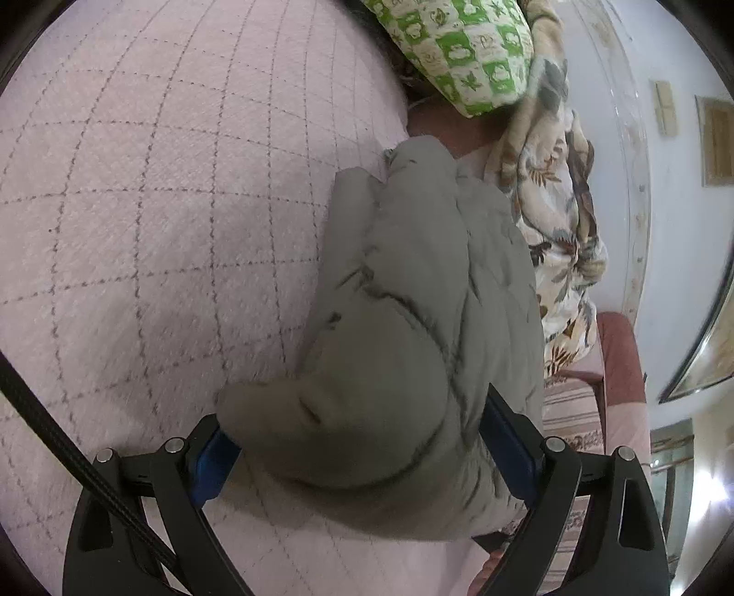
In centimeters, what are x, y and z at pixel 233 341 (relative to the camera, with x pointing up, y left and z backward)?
(-1.5, 5.6, -11.1)

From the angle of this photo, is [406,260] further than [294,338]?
No

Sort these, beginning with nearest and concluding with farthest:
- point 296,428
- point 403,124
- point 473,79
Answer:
1. point 296,428
2. point 473,79
3. point 403,124

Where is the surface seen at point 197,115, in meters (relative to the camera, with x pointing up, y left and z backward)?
(0.096, 0.084, -0.098)

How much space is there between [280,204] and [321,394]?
0.110m

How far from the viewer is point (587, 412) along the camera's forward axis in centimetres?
69.0

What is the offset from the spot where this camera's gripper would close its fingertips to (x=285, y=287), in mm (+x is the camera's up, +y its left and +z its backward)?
(45, 41, -10)

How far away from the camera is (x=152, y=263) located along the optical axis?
0.084 m

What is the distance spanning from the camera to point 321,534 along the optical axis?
4.97 inches

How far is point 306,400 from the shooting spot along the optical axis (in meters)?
0.077

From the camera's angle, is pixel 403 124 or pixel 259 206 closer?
pixel 259 206

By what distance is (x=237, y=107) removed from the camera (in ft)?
0.391

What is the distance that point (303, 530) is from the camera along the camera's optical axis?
117mm

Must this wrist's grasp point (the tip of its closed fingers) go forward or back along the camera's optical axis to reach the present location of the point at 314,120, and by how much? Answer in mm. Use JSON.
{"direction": "forward", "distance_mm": 45}

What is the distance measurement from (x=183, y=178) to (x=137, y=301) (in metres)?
0.057

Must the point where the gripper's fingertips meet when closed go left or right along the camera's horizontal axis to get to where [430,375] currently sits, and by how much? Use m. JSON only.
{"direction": "right", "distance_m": 0.022}

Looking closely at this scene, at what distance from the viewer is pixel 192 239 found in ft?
0.325

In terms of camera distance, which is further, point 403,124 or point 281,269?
point 403,124

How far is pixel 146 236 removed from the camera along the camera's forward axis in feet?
0.267

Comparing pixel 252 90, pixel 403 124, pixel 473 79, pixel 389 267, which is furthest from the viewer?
pixel 403 124

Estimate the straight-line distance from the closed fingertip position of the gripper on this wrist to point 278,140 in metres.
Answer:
0.148

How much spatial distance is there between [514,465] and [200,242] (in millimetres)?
145

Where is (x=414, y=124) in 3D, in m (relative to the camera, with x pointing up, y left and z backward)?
(0.297, -0.079, -0.385)

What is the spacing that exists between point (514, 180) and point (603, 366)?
87.0 cm

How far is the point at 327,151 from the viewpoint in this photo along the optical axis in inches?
7.31

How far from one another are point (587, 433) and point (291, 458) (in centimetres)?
101.1

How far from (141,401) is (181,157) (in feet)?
0.337
